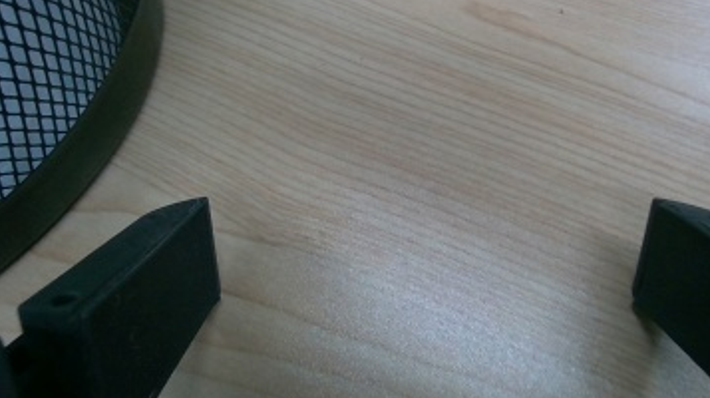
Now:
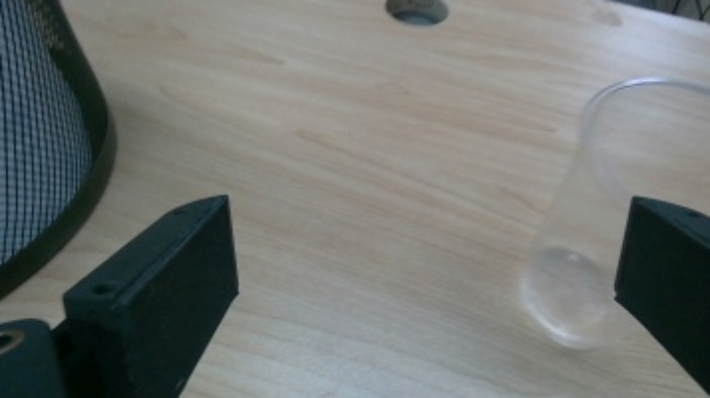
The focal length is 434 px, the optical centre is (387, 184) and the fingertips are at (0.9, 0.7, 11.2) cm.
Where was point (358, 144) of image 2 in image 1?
[578, 31]
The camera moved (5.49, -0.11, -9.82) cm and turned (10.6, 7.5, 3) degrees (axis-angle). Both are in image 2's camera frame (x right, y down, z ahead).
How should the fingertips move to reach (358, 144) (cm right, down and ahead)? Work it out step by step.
Same point in image 1: (578, 31)
Lens distortion: small
Corrected for the turn = (578, 31) rotated by (-10.6, -7.5, -3) degrees = (501, 114)
Disparity in x = 501 - 358 = 143 px
Pixels from centre = 501 - 387 = 114 px
Depth = (focal length * move right - pixels from centre * move ahead) / disparity = (434 * 5.49 - 114 * (-9.82)) / 143 = (2382.66 - (-1119.48)) / 143 = 3502.14 / 143 = 24.5 cm
Right of the camera = (x - centre x) * depth / focal length = (358 - 387) * 24.5 / 434 = -1.6 cm
Down from the camera = (y - centre y) * depth / focal length = (144 - 184) * 24.5 / 434 = -2.3 cm
From the fingertips = (right, down, depth) - fingertips = (-1.6, -2.3, 24.5) - (0.9, 0.7, 11.2) = (-2.5, -3.0, 13.3) cm
Between the fingers? no
